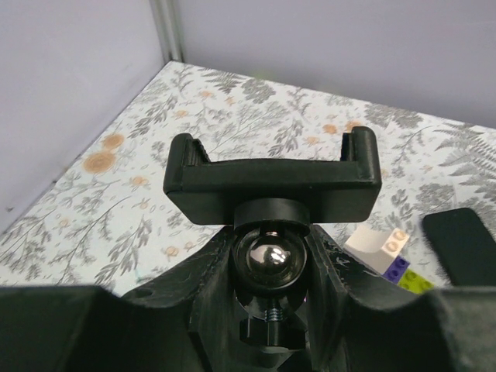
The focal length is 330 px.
Align with the phone: left or right? -> Right
By how much should the gripper move forward to bring its tips level with the phone in centimeters? -> 9.0 cm
